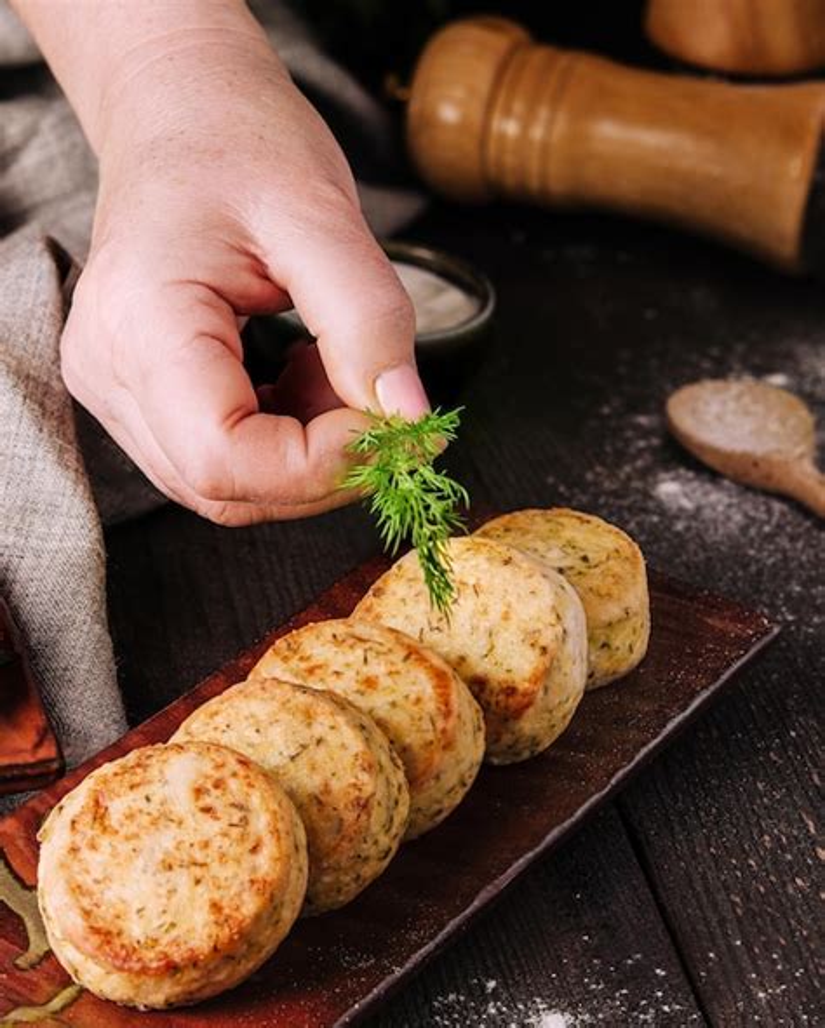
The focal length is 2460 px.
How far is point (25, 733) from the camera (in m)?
0.58
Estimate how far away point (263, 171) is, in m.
0.61
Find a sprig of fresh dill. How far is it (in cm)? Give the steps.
Position in the image: (413, 491)
Opposite edges: (392, 416), (444, 613)
Size in the image = √((444 - 392)² + (613 - 416)²) = 204 px
True size ≈ 4.6 cm
Distance = focal length · true size / size in the image = 2460 · 4.6 / 204 = 55.5 cm
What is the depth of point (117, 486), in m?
0.71
